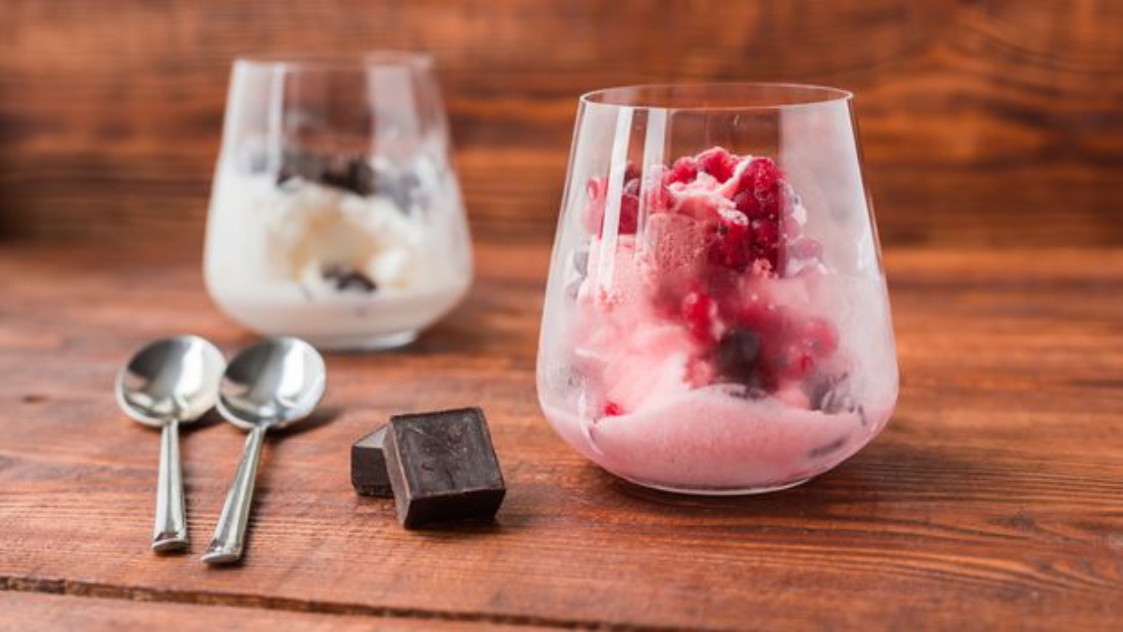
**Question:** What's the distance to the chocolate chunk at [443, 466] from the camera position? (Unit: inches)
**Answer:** 22.1 in.

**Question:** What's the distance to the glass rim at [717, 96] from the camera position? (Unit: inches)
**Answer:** 24.0 in.

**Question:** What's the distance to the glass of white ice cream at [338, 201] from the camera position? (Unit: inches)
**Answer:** 28.7 in.

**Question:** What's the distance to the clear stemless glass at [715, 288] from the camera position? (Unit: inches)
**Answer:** 21.3 in.

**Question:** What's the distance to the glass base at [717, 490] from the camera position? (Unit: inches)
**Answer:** 22.4 in.

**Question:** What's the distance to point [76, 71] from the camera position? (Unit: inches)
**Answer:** 38.8 in.

